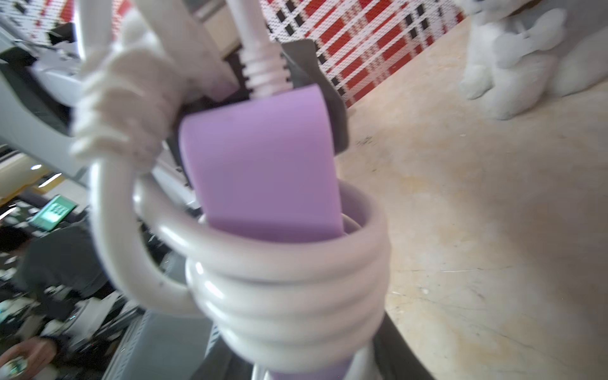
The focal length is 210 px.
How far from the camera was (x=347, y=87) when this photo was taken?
2.106 feet

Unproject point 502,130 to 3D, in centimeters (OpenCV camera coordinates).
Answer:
(26.3, -7.0, 28.5)

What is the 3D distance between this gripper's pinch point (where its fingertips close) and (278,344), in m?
0.05

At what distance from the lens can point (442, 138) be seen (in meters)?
0.34

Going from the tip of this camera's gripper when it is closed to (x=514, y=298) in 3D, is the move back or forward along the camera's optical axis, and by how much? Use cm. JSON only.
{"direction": "forward", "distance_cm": 9.2}

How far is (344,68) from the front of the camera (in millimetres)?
610

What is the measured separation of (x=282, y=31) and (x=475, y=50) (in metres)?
0.43

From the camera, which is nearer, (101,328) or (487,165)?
(487,165)

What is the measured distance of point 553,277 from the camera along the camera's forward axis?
0.592 ft

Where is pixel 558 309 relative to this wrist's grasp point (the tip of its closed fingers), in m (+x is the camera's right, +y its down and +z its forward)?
(0.200, 0.041, 0.074)

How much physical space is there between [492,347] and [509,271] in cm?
6.5

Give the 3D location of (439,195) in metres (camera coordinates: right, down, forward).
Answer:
(0.180, 0.011, 0.287)

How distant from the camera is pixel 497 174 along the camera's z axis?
25.7 centimetres

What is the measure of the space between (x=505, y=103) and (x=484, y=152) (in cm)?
6.2

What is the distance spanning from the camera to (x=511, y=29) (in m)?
0.23

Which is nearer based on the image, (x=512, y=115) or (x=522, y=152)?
(x=522, y=152)

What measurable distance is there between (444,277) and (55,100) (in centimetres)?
51.4

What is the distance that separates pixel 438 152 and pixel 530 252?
0.555 ft

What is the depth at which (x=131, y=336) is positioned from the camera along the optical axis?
23.94 inches

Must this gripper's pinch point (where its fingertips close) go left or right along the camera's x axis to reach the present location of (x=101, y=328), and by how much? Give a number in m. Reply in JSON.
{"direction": "left", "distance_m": 0.712}

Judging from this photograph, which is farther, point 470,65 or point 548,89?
point 470,65

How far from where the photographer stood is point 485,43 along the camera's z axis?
25.8 centimetres

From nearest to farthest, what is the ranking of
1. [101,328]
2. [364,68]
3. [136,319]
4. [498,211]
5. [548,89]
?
1. [498,211]
2. [548,89]
3. [364,68]
4. [136,319]
5. [101,328]

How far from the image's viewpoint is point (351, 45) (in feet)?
1.90

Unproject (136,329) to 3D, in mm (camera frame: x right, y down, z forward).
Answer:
(-491, 386, 616)

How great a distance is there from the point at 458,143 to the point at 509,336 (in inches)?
9.13

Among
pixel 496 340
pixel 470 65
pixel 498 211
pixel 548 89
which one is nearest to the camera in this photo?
pixel 496 340
